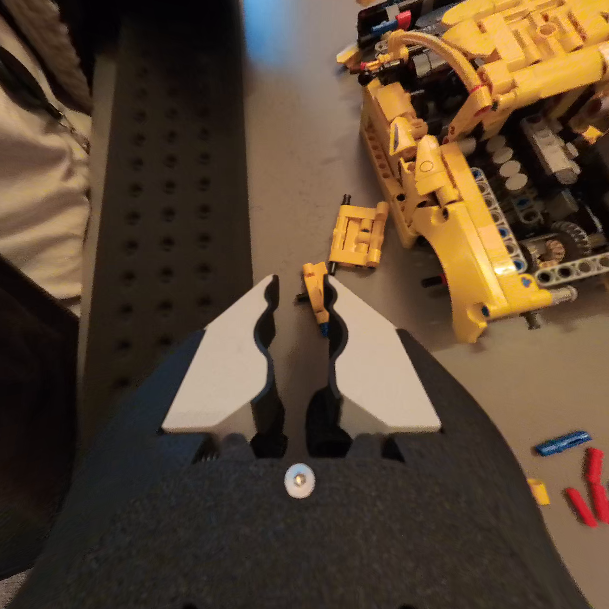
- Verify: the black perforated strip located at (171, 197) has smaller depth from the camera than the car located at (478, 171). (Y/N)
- N
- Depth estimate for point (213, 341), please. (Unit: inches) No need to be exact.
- 4 in
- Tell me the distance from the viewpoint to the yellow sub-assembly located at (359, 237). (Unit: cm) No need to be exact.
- 16 cm
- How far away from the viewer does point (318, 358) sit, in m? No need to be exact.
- 0.16 m
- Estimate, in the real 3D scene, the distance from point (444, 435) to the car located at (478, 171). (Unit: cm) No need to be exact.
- 12 cm
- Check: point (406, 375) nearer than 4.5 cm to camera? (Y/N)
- N
